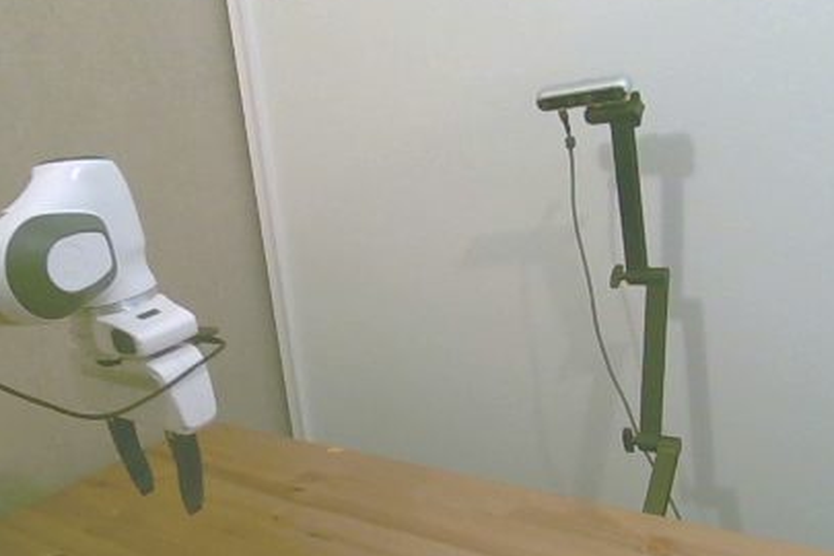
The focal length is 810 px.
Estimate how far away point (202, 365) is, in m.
0.736
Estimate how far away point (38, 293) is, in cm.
64.2
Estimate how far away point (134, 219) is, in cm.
74.6
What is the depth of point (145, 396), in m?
0.761
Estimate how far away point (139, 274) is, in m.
0.749
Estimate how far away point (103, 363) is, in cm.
76.8
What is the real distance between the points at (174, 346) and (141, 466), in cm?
18.7
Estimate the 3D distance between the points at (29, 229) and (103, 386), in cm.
22.0
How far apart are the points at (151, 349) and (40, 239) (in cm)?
13.3
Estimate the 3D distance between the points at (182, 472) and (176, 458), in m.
0.015
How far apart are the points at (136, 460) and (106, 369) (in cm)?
11.0
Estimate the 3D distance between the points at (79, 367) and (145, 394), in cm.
11.9
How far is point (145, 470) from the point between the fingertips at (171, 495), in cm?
4.5
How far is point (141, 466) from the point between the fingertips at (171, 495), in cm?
4.9
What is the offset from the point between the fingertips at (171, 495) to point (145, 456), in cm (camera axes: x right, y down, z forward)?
-3.2, -3.7, 2.2
